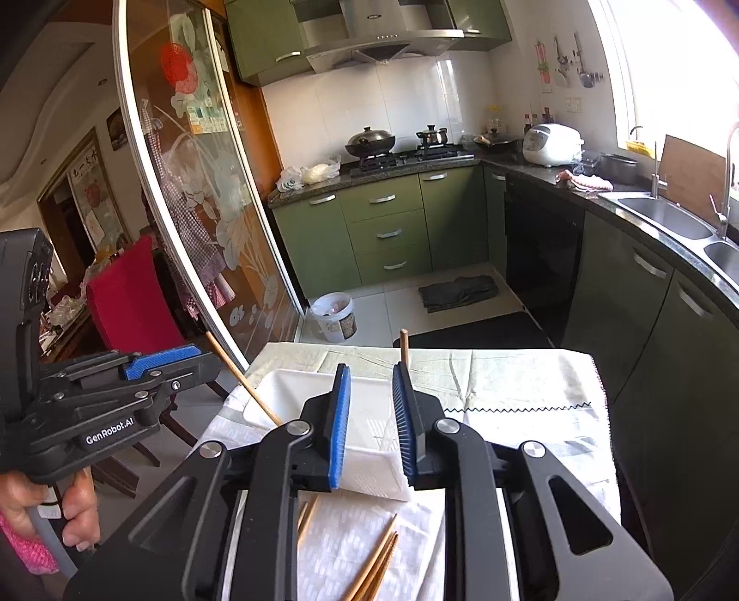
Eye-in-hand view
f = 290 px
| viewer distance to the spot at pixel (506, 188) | 120.9 cm |
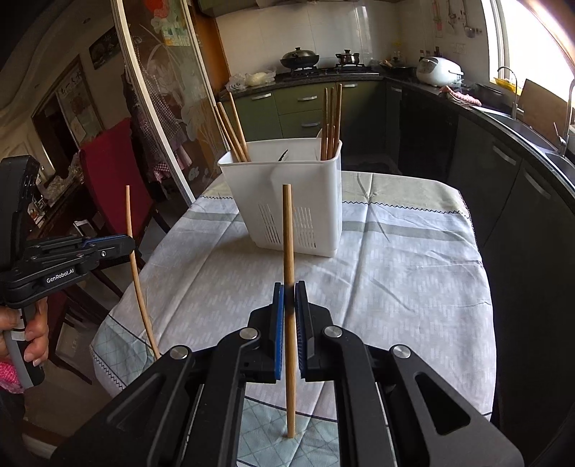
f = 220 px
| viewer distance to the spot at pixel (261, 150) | 28.0 cm |
